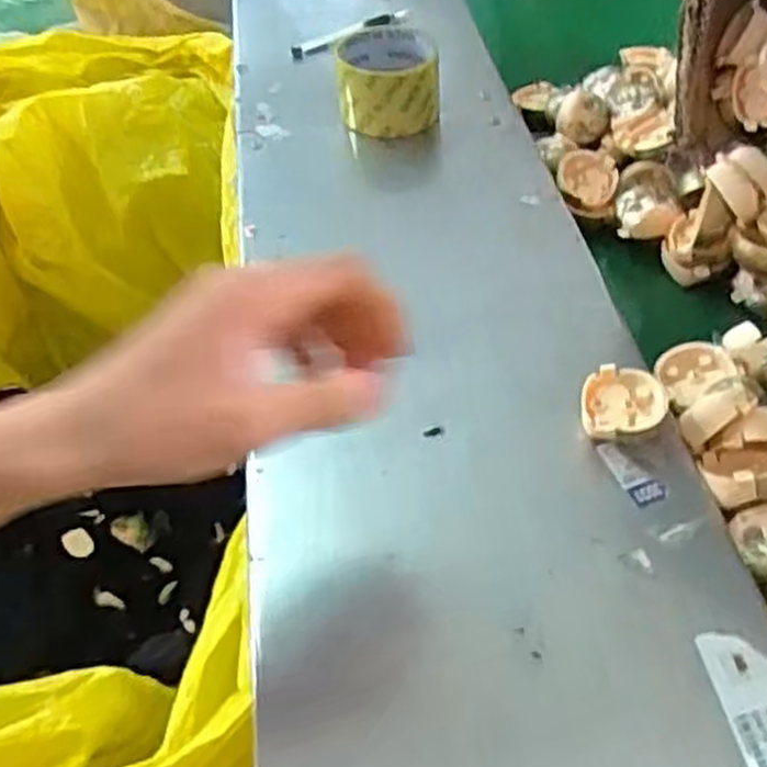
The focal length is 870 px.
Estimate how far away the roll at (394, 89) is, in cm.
74.7
